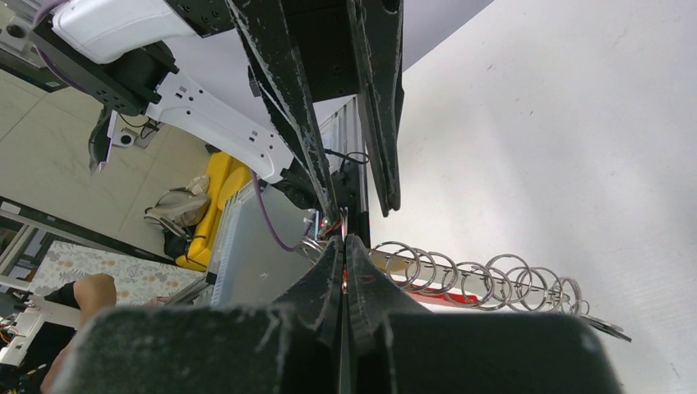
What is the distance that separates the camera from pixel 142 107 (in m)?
0.430

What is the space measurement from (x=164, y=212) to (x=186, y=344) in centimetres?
282.4

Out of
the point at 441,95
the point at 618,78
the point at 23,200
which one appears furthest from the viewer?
the point at 23,200

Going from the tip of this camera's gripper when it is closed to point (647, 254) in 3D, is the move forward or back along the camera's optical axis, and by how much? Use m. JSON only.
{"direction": "forward", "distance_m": 0.141}

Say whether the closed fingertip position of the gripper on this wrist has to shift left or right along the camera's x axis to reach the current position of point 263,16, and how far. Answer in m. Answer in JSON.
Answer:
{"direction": "left", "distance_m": 0.031}

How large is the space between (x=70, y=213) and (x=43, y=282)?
470 mm

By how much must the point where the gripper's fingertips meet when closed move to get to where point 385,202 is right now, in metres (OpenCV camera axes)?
(0.017, -0.017, 0.006)

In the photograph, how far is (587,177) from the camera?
1.167 ft

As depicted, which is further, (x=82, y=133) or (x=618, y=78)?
(x=82, y=133)

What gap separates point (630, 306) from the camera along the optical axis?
28.2cm

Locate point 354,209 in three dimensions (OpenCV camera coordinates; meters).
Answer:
(0.010, 0.016, 0.608)

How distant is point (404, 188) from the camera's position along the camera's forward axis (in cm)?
54.6

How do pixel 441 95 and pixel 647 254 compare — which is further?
pixel 441 95

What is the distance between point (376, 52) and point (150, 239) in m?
2.857

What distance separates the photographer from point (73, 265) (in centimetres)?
219.4

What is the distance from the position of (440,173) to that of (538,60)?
200 mm

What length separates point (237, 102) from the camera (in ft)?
2.629

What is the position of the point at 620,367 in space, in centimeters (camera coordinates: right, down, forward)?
(20.8, 12.8, 26.9)

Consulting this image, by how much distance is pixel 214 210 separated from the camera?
8.501 ft

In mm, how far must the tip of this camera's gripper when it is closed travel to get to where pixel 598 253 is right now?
282

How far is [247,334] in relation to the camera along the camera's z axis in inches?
1.24

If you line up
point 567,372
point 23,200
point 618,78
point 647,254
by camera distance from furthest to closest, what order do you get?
point 23,200 → point 618,78 → point 647,254 → point 567,372

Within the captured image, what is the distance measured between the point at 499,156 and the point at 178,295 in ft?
3.028

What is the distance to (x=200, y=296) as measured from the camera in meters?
0.917

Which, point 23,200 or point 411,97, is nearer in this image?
point 411,97

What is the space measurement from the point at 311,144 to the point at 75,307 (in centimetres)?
101.1

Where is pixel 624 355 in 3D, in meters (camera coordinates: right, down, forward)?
(0.212, 0.119, 0.271)
